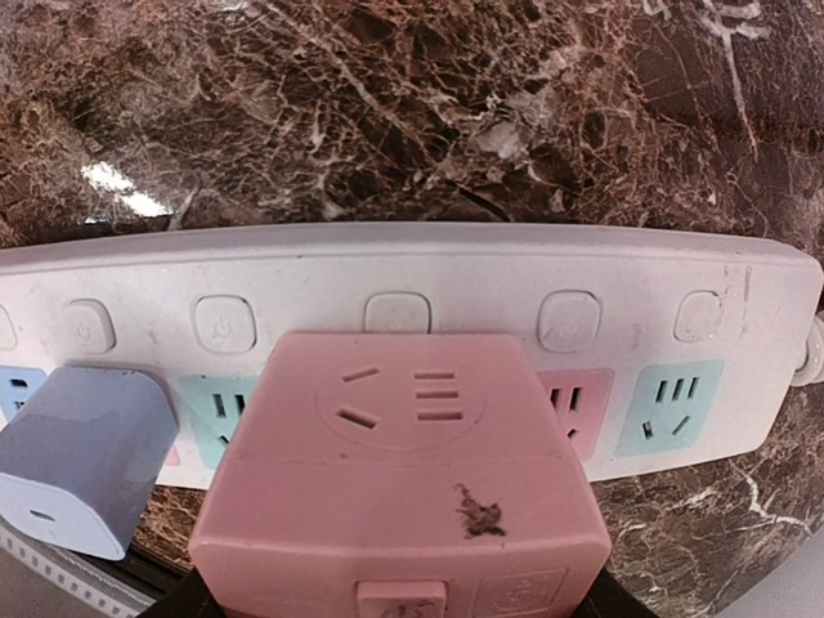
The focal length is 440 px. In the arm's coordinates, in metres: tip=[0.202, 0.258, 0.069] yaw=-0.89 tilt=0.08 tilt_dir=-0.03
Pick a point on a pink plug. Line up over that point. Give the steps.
Pink plug: at (402, 477)
Spot straight below the gripper: (393, 402)
Offset right in the image ~ -0.001 m
Offset up in the image ~ 0.039 m, after correcting for the viewing angle (in raw pixels, the point is below the landing spot)
Image right, in the arm's axes = (cos(yaw), sin(yaw)) = (cos(-0.89), sin(-0.89)) = (0.629, -0.777)
Image up, in the arm's axes = (-sin(yaw), cos(yaw)) = (0.777, 0.629)
Move = offset right * image right + offset up * image up = -0.001 * (0.629, -0.777) + 0.039 * (0.777, 0.629) = (0.030, 0.025) m
Goal = tip + move = (0.202, 0.258) + (0.030, 0.025) = (0.232, 0.283) m
Distance to move = sqrt(0.030**2 + 0.025**2) = 0.039 m
Lined up to begin with (within 0.02 m)? 0.039 >= 0.02, so no
